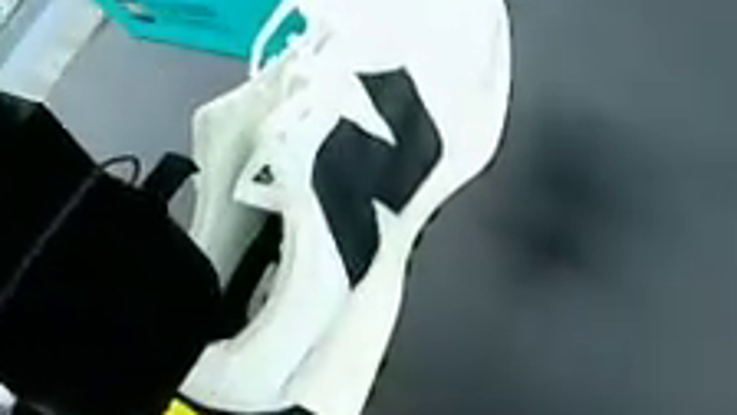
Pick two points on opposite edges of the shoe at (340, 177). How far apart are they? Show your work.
True span ≈ 12.1 cm
Edges: (206, 110), (426, 221)
Span in the image = √((426 - 206)² + (221 - 110)²) = 246 px
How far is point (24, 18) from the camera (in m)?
1.112
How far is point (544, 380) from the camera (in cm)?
43.5
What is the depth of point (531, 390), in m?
0.437
